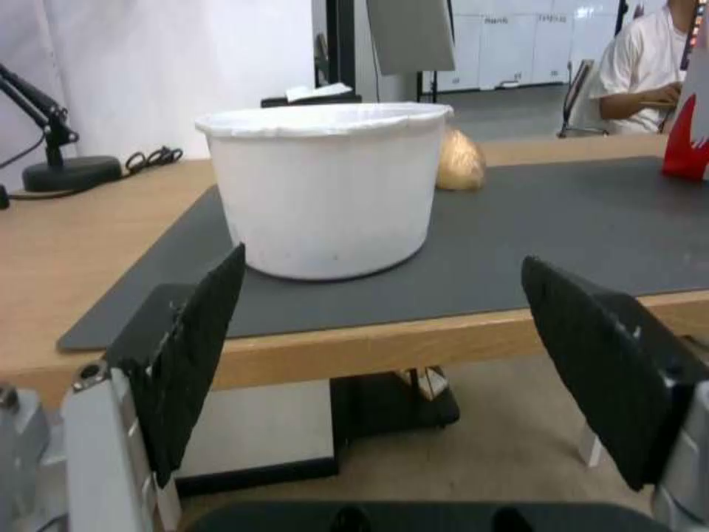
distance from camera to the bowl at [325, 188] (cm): 25.5
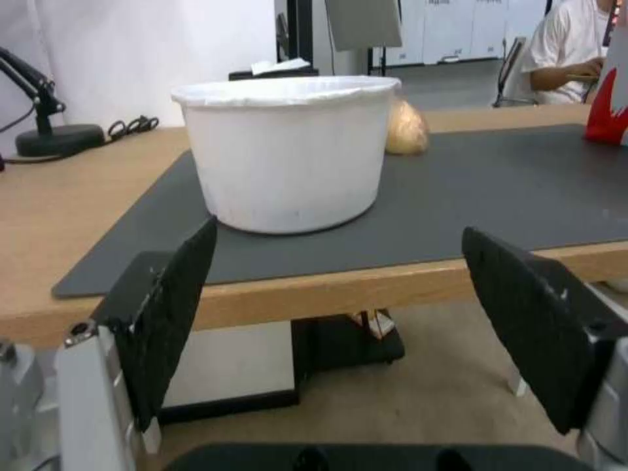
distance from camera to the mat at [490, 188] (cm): 38.0
